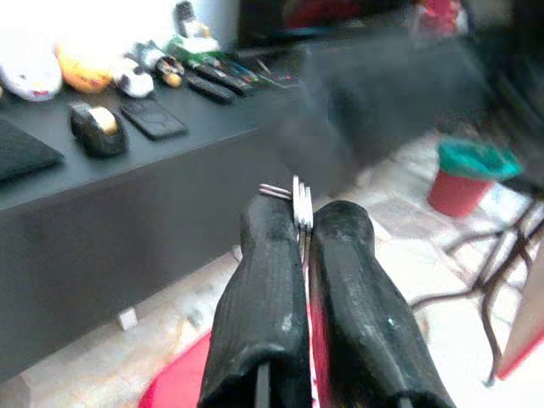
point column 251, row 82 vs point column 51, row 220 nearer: Point column 51, row 220.
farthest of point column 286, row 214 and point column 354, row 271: Point column 286, row 214.
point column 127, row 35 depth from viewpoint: 32.6 inches.
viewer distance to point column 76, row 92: 28.4 inches.
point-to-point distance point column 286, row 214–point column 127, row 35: 35.9 inches.
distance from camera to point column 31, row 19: 27.0 inches.
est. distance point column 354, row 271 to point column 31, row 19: 34.7 inches.
